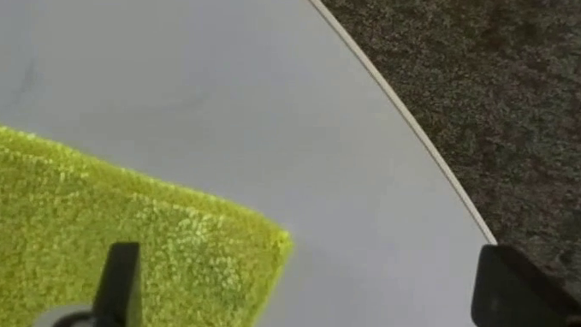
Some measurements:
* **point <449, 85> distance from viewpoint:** 106.5 centimeters
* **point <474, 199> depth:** 112.6 centimeters
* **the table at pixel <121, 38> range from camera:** 18.9 centimeters
